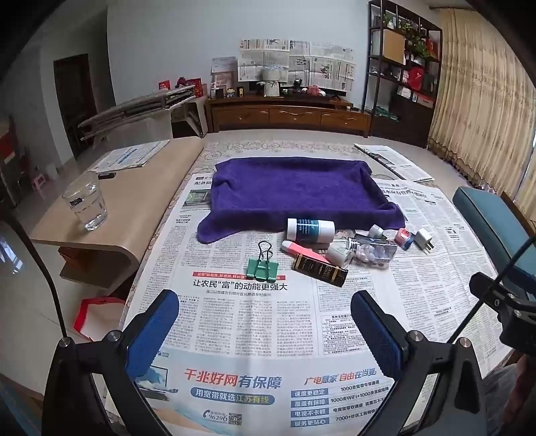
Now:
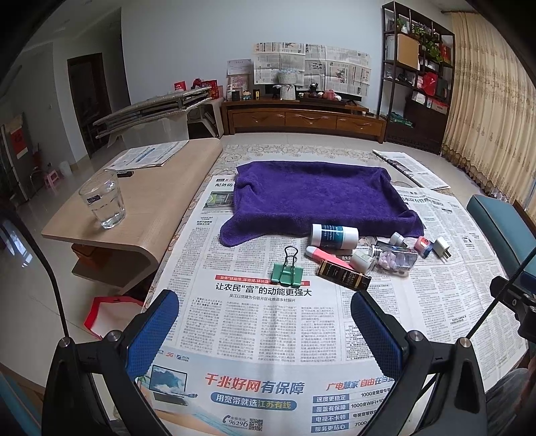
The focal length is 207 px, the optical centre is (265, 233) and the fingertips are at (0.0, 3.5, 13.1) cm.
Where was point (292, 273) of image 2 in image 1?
[267, 267]
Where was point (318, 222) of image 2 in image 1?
[294, 216]
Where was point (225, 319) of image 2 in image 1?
[203, 314]
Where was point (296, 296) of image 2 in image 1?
[272, 290]
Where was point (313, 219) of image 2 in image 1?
[289, 214]
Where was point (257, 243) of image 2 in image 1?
[233, 239]
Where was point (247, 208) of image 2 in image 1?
[223, 205]
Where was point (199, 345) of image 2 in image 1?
[178, 341]
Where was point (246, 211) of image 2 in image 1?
[223, 207]
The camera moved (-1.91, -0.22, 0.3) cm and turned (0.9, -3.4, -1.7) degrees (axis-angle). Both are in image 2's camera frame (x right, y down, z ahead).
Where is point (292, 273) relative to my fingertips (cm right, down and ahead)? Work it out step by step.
Match in image 1: (267, 267)
Lens distortion: small
Without the rotation = (267, 267) rotated by (-0.9, 3.4, 1.7) degrees = (278, 271)
Disparity in x = 278 - 292 = -14 px
Pixels from centre = 278 - 265 = 13 px
Depth = (focal length * move right - pixels from centre * move ahead) / disparity = (207 * (-1.91) - 13 * 0.3) / (-14) = (-395.37 - 3.9) / (-14) = -399.27 / (-14) = 28.5 cm
Right of the camera ≈ 3.9 cm
Down from the camera ≈ 5.5 cm
From the fingertips = (right, down, depth) - fingertips = (3.9, 5.5, 28.5) - (0.0, 3.5, 13.1) = (3.9, 2.0, 15.4) cm
Between the fingers? no
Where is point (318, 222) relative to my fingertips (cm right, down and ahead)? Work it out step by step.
Match in image 1: (294, 216)
Lens distortion: too large to triangulate
Depth ≈ 32.7 cm
Right of the camera ≈ 8.7 cm
Down from the camera ≈ -1.9 cm
From the fingertips = (right, down, depth) - fingertips = (8.7, -1.9, 32.7) - (0.0, 3.5, 13.1) = (8.7, -5.4, 19.6) cm
Between the fingers? no
